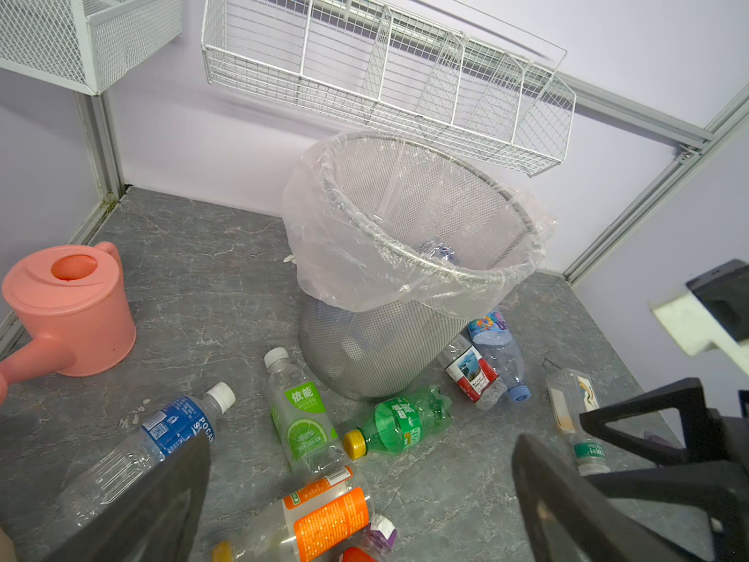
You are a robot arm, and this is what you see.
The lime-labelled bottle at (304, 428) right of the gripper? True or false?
False

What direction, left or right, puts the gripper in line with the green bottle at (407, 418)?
right

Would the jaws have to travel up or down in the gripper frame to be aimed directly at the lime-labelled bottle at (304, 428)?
down

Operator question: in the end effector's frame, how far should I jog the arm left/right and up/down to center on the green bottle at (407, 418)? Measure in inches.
right 2.9, then down 9.8

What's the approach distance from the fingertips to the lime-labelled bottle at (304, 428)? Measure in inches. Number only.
7.5

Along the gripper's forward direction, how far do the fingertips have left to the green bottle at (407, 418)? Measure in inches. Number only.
8.9

